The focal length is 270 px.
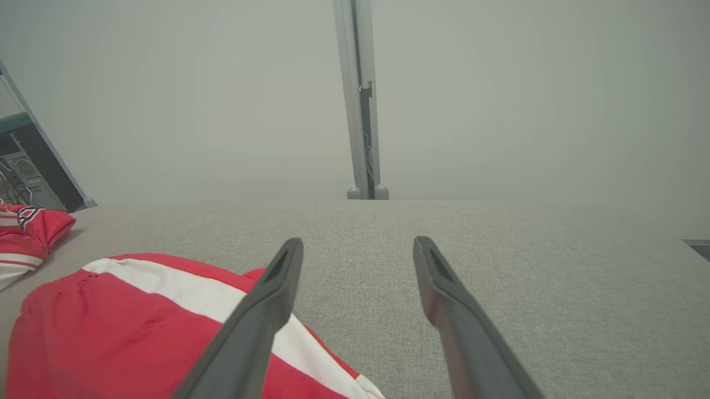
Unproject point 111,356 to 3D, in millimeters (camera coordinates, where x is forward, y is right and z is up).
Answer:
(161, -149, -82)

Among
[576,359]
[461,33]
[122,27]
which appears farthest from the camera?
[122,27]

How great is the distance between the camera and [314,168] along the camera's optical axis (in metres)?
0.74

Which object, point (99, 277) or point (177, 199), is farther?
point (177, 199)

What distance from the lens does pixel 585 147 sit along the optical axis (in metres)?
0.61

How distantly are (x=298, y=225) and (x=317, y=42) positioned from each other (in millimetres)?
445

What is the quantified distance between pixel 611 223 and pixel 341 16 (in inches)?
23.50

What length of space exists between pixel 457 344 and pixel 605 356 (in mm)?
217

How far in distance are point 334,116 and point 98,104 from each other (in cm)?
65.5

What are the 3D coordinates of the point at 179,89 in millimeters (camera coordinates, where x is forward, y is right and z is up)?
(670, -439, 333)

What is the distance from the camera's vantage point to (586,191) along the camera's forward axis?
0.66 m

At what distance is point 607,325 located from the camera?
0.21 metres

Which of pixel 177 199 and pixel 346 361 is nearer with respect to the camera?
pixel 346 361

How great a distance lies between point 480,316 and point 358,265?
0.753 feet

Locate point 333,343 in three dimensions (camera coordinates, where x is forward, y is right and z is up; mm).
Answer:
(222, -18, -99)

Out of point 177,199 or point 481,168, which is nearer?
point 481,168

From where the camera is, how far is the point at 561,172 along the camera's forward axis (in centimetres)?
64.5

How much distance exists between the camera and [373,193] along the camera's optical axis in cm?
77.3

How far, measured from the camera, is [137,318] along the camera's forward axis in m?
0.19

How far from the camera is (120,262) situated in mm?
232

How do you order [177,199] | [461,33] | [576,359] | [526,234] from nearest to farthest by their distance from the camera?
[576,359] < [526,234] < [461,33] < [177,199]

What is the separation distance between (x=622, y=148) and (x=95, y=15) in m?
1.25

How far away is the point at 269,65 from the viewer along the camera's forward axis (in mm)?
618
